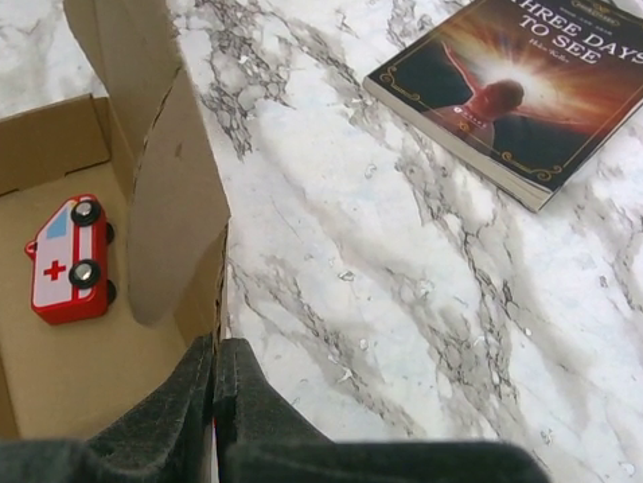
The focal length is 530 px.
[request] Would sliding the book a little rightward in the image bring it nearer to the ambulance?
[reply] no
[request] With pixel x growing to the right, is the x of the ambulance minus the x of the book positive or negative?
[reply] negative
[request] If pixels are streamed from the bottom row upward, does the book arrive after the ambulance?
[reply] yes
